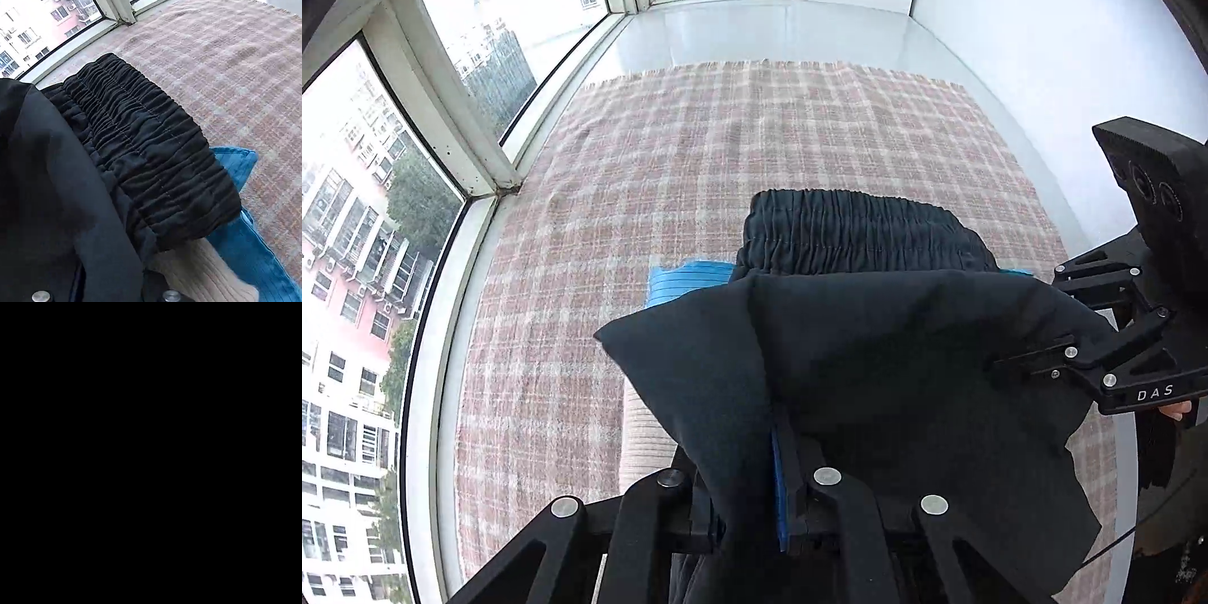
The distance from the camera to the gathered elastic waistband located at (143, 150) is 11.6cm.
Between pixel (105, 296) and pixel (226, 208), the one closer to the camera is pixel (105, 296).
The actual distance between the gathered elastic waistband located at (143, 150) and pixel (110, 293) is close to 6.8cm.
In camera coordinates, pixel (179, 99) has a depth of 27.1cm.
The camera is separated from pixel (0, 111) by 14.0cm.
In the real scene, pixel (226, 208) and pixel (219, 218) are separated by 0.5cm, point to point.
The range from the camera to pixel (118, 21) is 40.8cm.
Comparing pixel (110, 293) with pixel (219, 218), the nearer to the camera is pixel (110, 293).
